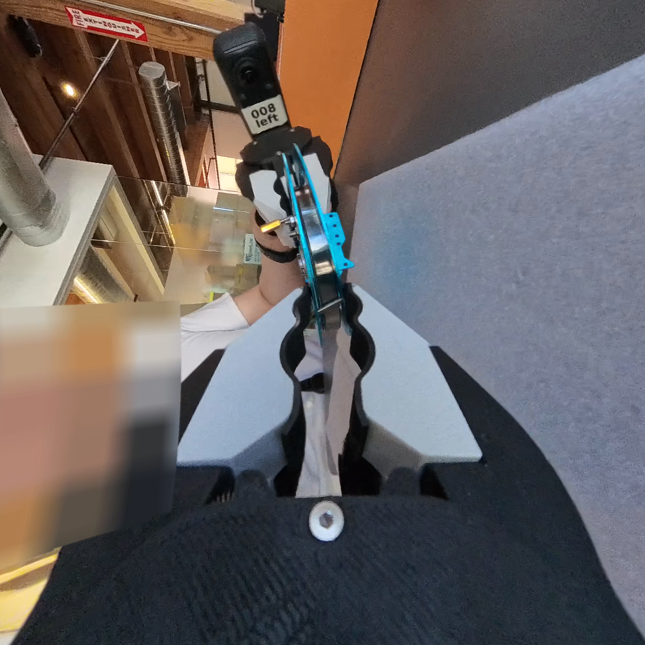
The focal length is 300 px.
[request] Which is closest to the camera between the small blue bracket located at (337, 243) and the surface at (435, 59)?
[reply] The small blue bracket located at (337, 243).
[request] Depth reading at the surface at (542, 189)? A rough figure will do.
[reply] 95 mm.
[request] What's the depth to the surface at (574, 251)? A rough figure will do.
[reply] 84 mm.
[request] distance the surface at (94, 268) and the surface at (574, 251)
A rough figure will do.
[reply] 4024 mm.
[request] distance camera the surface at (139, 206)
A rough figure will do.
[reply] 3490 mm.
